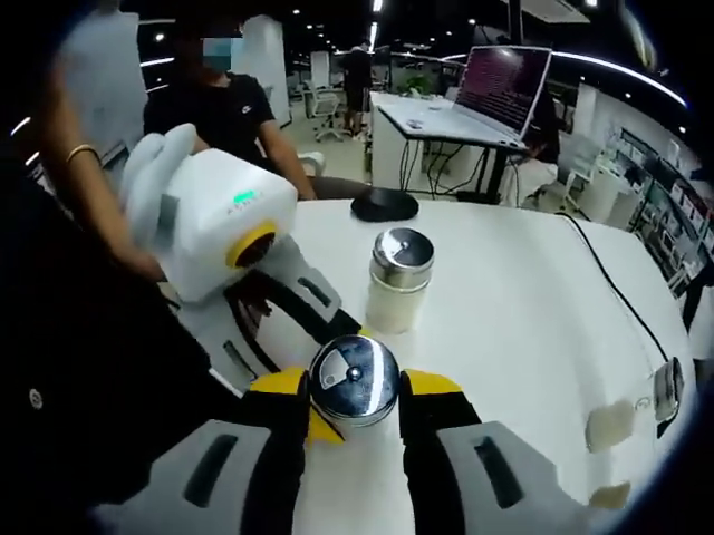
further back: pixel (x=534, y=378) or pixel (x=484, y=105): pixel (x=484, y=105)
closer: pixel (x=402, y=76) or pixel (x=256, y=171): pixel (x=256, y=171)
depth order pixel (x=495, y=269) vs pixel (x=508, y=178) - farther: pixel (x=508, y=178)
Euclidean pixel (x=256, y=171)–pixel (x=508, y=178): 1.97 m
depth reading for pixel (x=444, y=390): 0.08 m
